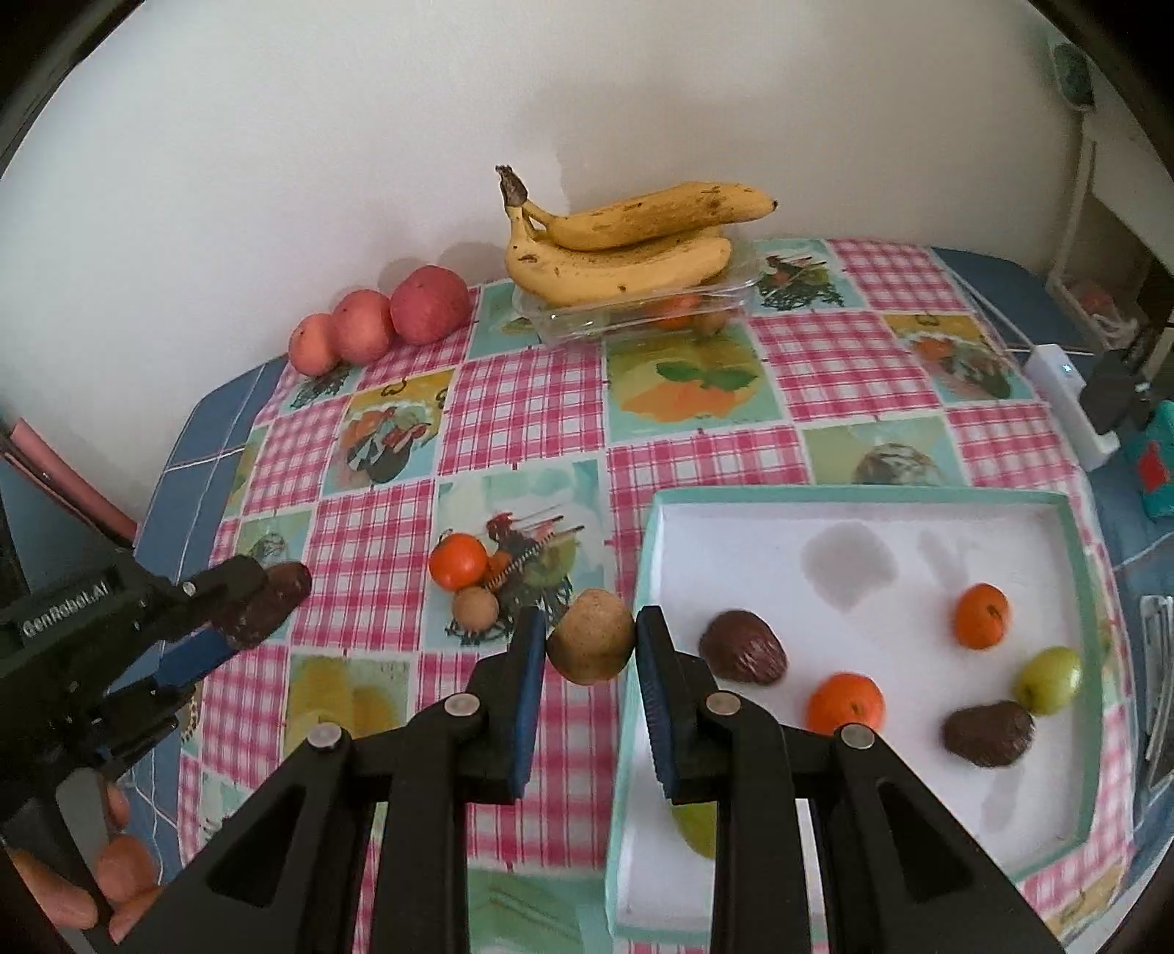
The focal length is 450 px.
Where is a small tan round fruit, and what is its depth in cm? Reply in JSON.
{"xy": [591, 646], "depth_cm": 11.2}
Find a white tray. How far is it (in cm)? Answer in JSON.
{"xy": [866, 514], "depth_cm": 22.8}
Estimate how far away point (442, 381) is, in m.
0.371
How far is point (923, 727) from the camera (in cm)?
16.7
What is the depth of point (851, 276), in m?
0.335
